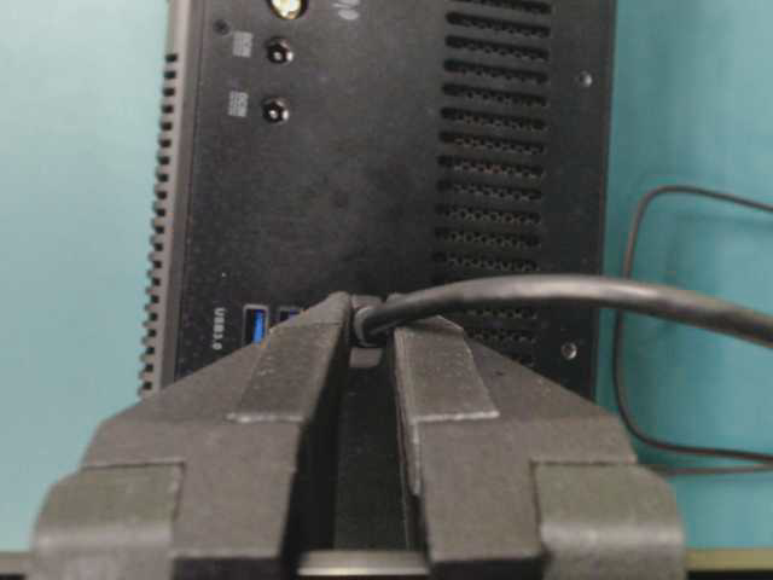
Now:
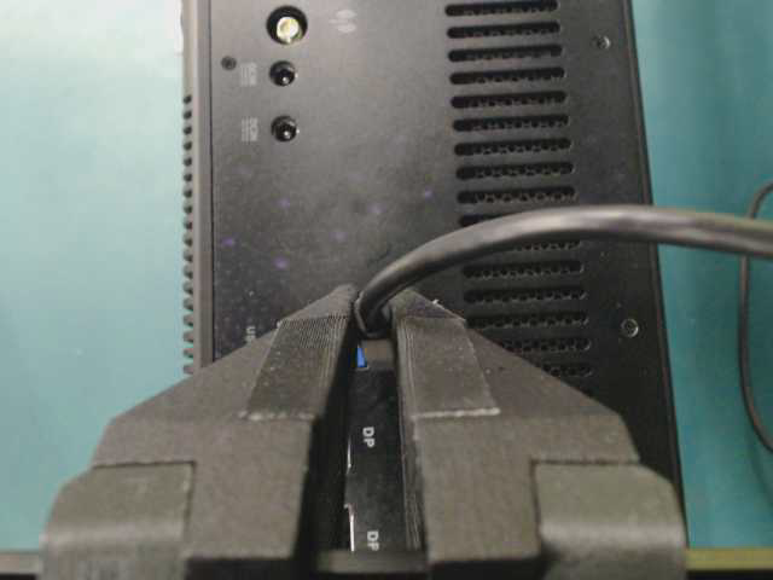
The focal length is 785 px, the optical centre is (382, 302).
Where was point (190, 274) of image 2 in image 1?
[158, 246]
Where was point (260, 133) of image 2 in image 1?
[248, 109]
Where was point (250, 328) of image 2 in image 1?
[219, 309]
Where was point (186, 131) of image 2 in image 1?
[167, 92]
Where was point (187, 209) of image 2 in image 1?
[161, 177]
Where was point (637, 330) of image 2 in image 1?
[574, 353]
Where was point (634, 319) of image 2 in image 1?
[573, 343]
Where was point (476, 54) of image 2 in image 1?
[468, 67]
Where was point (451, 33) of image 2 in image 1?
[448, 40]
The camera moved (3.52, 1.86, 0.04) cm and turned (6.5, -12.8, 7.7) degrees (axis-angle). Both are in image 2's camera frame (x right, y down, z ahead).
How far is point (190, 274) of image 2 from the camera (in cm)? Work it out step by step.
Same point in image 1: (158, 246)
Lens distortion: small
Corrected for the turn = (158, 246) rotated by (-6.5, 12.8, -7.7) degrees = (339, 354)
Shift in x = 339 − 190 = 149 px
Pixels from centre = 339 − 382 = -43 px
Depth = (focal length × move right − pixels from centre × move ahead) ÷ shift = (785 × 3.52 − (-43) × 0.04) ÷ 149 = (2763.2 − (-1.72)) ÷ 149 = 2764.92 ÷ 149 = 18.6 cm
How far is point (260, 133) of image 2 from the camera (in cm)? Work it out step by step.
Same point in image 1: (248, 109)
Lens distortion: small
Corrected for the turn = (248, 109) rotated by (-6.5, 12.8, -7.7) degrees = (407, 211)
Shift in x = 407 − 260 = 147 px
Pixels from centre = 407 − 382 = 25 px
Depth = (focal length × move right − pixels from centre × move ahead) ÷ shift = (785 × 3.52 − 25 × 0.04) ÷ 147 = (2763.2 − 1) ÷ 147 = 2762.2 ÷ 147 = 18.8 cm
